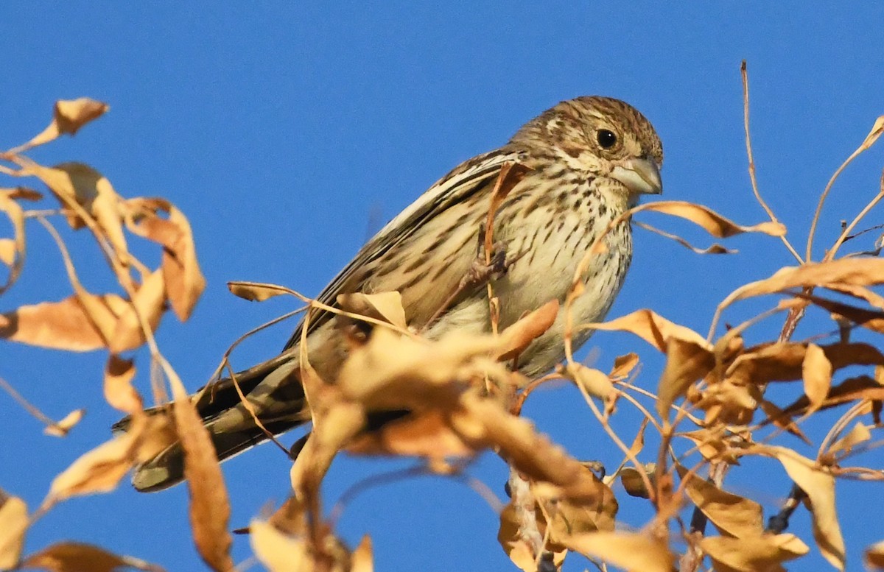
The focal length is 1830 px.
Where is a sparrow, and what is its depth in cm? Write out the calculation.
Location: (443, 251)
Edges: (134, 480), (656, 140)
Apparent span = sqrt((656 - 134)^2 + (480 - 140)^2) = 623 px
Actual span ≈ 14.8 cm
Depth = focal length * actual span / apparent span = 1830 * 14.8 / 623 = 43.5 cm
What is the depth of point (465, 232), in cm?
43.0
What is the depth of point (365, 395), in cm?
21.3
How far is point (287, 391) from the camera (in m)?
0.425
